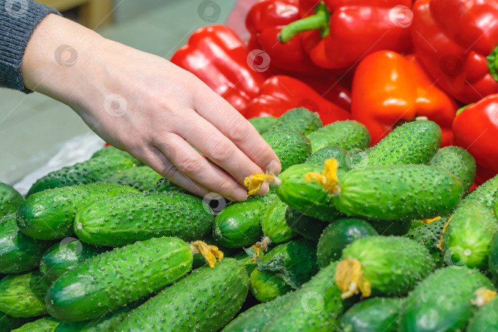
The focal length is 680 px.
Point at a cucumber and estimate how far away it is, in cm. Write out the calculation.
Pixel: (117, 278)
Edges: (47, 307), (190, 249)
Size in the image = √((190 − 47)² + (307 − 249)²) = 154 px
Physical size ≈ 9.8 cm
Distance from the camera = focal length × physical size / size in the image = 680 × 9.8 / 154 = 43.3 cm
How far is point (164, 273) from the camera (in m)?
0.44
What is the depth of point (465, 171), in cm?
51.6
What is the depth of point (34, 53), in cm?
51.5
